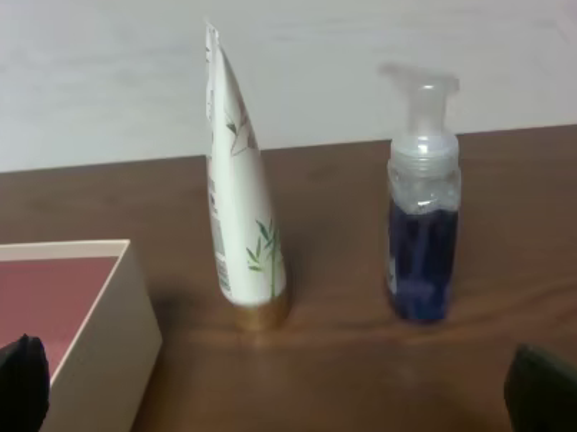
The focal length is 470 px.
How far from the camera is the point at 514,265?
37.9 cm

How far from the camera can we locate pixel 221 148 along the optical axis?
281mm

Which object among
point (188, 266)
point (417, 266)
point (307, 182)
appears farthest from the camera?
point (307, 182)

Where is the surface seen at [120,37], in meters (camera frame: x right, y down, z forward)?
(-0.198, -0.211, 0.539)

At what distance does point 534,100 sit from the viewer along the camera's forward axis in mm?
577

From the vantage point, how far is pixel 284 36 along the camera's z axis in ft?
1.76

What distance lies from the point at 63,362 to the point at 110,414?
6.1 centimetres

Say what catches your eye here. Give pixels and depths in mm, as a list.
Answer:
- blue pump bottle [418,203]: 286 mm
- white tube [239,188]: 287 mm

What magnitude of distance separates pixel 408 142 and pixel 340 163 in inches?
10.99

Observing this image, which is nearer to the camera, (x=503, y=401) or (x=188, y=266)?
(x=503, y=401)

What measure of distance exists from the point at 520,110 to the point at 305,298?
15.86 inches

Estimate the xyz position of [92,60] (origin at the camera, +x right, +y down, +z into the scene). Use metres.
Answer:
(-0.239, -0.189, 0.554)

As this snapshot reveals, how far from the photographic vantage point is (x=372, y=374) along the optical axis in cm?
30.0

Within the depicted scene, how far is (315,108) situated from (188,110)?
162 millimetres

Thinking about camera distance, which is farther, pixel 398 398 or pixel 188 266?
pixel 188 266

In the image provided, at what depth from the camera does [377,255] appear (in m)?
0.41

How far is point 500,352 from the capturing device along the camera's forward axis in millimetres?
306

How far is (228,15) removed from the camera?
20.69 inches
